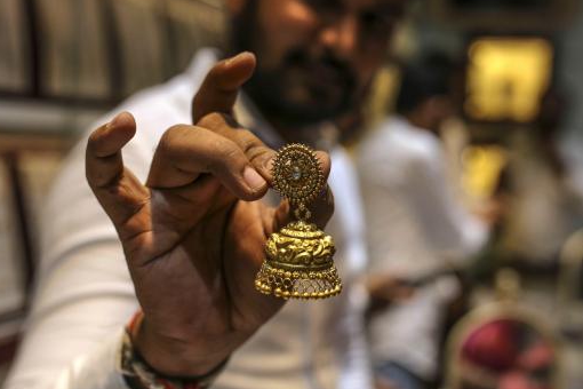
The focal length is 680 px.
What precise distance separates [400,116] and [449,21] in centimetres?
227

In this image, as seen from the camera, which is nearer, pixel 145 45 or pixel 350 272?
pixel 350 272

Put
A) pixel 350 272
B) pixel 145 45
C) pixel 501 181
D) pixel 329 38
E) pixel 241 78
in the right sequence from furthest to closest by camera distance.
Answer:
pixel 501 181, pixel 145 45, pixel 350 272, pixel 329 38, pixel 241 78

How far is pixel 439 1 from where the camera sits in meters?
4.52

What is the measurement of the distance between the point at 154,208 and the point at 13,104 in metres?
0.84

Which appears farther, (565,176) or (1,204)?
(565,176)

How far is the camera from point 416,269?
7.24 feet

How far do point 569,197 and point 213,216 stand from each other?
357 cm

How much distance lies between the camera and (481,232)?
2.61 metres

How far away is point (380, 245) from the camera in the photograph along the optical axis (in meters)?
2.17

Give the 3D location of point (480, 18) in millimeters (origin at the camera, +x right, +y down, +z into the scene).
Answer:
(1259, -1168, 4477)

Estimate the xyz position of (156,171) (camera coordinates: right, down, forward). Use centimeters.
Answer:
(-7, -1, 37)

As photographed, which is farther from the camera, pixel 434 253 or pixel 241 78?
pixel 434 253

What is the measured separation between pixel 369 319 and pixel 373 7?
4.34 feet

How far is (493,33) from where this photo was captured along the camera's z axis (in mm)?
4512

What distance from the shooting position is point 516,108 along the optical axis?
14.7ft

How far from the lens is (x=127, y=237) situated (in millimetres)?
379

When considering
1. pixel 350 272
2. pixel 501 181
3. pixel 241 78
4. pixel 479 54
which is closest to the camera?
pixel 241 78

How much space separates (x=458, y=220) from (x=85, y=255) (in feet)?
6.25

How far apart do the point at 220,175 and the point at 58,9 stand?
92cm

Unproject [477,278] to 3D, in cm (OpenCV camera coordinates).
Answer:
(76, 34, 277)

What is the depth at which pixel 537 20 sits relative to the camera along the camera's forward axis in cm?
438

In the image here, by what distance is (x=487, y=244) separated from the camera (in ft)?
9.03
